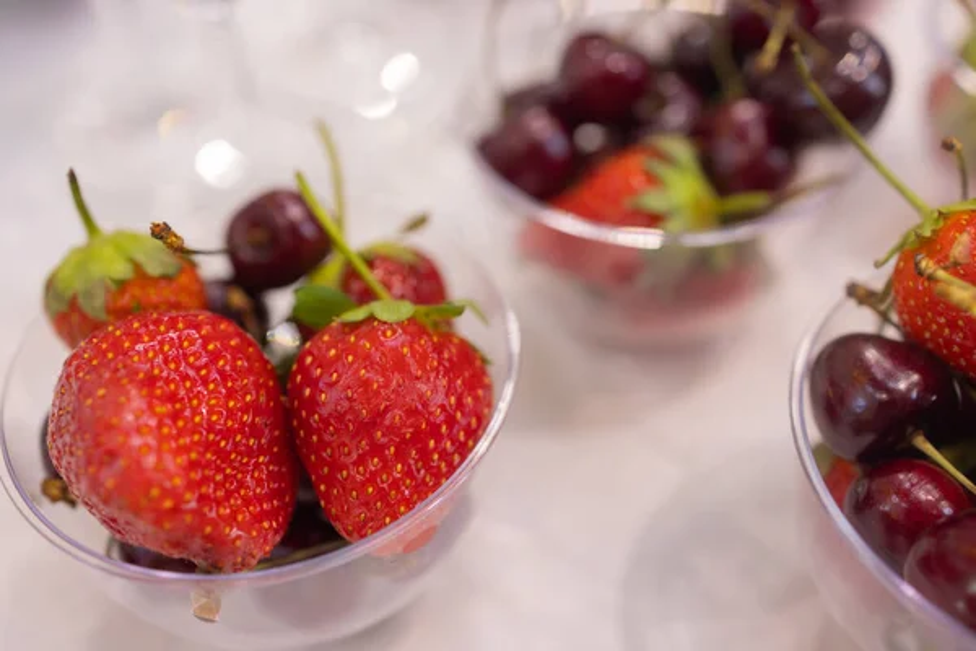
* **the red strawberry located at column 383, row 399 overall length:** 6 cm
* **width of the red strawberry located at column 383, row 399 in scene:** 3 cm
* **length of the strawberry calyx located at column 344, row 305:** 4 cm
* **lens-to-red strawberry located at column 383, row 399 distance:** 23 cm
